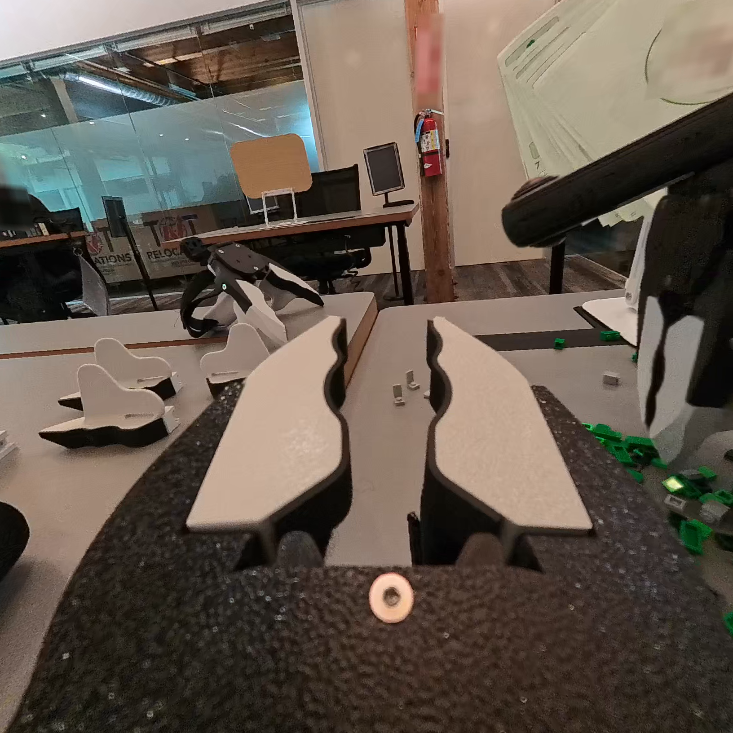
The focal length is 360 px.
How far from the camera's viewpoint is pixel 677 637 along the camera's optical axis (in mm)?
49

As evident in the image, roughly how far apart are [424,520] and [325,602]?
0.536 ft

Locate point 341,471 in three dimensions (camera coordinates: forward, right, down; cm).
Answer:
(7.3, -0.5, 2.1)

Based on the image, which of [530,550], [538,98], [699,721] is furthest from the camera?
[538,98]

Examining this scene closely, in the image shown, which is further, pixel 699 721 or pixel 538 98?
pixel 538 98

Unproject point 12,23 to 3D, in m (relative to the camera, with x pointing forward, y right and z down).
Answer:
(3.345, -3.230, -3.152)

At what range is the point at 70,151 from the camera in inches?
155.27

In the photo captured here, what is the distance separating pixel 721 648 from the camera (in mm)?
48

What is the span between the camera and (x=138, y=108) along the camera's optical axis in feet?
11.945

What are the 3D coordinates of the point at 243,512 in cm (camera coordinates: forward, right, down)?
(6.7, -2.1, 2.6)

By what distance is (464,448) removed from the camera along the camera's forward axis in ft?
0.251

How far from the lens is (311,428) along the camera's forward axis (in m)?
0.083

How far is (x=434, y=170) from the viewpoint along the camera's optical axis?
2096 millimetres

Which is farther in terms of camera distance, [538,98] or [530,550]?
[538,98]

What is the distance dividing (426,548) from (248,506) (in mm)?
150

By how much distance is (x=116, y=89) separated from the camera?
3.596 meters

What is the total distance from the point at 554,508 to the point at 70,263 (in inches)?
131.67

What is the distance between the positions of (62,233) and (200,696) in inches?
138.04

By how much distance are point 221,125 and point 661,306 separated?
4.439 meters

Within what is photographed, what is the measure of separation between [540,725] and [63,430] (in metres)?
0.331

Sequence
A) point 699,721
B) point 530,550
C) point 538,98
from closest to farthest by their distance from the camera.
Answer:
point 699,721 < point 530,550 < point 538,98

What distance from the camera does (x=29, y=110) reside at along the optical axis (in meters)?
3.810

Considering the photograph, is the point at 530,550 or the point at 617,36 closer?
the point at 530,550
